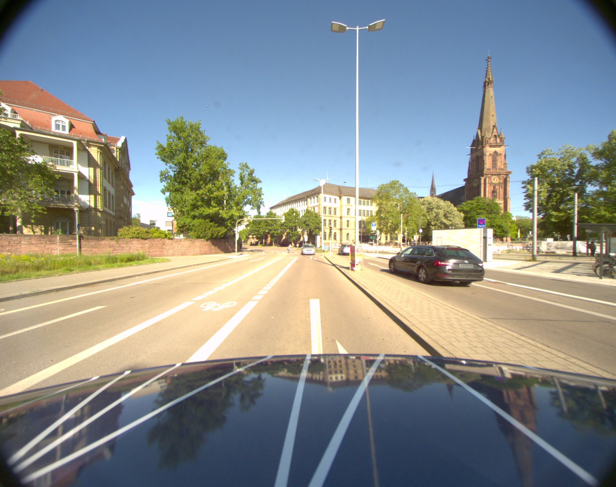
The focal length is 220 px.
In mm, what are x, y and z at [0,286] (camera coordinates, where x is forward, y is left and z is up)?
(8554, 12206, -1595)

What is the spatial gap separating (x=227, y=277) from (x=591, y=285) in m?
15.9

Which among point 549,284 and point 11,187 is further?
point 11,187

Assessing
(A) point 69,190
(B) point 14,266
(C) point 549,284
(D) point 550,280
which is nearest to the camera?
(C) point 549,284

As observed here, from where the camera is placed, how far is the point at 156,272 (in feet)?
43.5

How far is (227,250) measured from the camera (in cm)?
3648

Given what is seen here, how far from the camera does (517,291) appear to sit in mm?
7871

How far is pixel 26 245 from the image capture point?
59.6 ft

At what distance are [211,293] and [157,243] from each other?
22.2 m

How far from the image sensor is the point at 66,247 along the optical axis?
19.6m

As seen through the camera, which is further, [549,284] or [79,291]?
[549,284]

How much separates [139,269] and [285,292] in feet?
40.6

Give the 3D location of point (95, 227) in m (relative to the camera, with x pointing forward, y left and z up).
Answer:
(29.73, 29.34, 2.52)

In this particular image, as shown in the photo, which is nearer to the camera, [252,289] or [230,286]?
[252,289]

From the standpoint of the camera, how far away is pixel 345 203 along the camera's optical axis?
79.9m

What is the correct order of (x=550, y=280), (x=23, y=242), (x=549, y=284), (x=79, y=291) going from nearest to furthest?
(x=79, y=291) → (x=549, y=284) → (x=550, y=280) → (x=23, y=242)

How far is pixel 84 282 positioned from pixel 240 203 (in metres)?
27.3

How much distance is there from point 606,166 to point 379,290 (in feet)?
185

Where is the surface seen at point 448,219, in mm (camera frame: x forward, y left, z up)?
(64775, -41773, 7912)

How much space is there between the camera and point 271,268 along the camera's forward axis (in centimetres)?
1557

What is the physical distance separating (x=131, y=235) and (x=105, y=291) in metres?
18.6

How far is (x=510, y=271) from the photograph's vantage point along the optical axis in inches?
497

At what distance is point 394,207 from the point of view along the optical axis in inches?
2455
